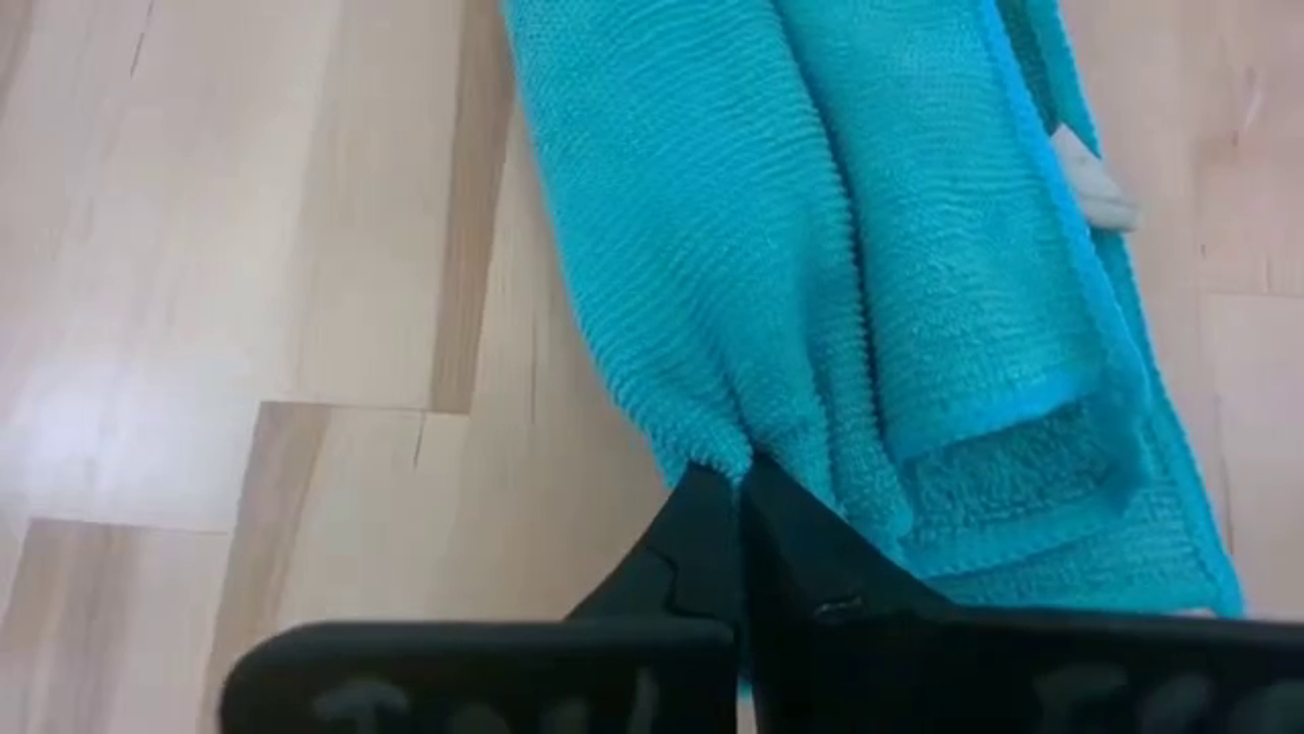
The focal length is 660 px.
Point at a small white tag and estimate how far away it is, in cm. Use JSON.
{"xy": [1107, 204], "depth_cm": 11.8}
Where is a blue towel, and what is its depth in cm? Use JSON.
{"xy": [858, 306], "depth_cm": 11.8}
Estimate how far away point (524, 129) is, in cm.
13.9
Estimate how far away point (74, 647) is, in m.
0.124
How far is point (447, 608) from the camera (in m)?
0.119
